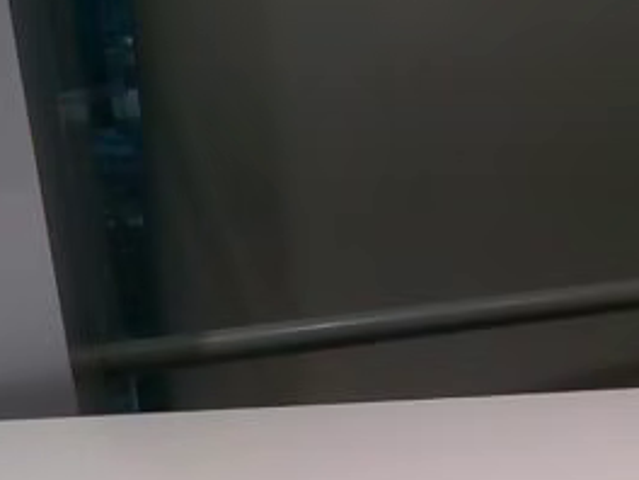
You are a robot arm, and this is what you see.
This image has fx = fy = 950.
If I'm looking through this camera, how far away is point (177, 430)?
46.3 cm
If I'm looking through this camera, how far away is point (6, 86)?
47.0 cm
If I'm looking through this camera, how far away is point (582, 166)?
90.1 cm
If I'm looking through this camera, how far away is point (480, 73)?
86.9 cm
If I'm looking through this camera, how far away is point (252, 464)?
42.2 cm
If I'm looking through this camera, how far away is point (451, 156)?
88.7 cm
